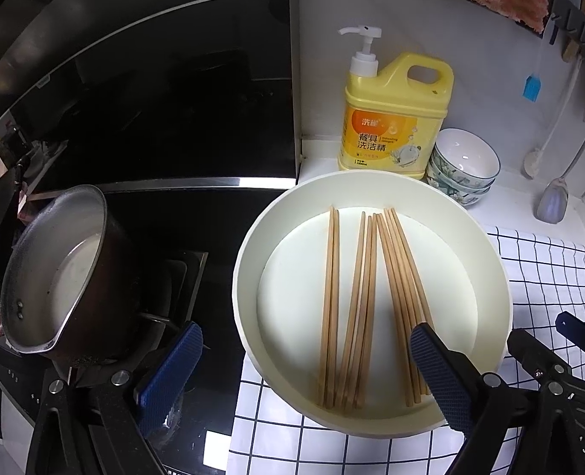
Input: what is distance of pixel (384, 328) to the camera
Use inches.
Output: 9.8 in.
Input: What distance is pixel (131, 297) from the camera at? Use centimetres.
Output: 22.1 cm.
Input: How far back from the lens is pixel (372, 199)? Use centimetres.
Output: 33.1 cm.
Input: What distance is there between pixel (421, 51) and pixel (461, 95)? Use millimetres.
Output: 101 mm.
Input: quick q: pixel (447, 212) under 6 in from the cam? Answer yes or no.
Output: No.
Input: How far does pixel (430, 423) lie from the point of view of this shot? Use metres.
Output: 0.147 m.
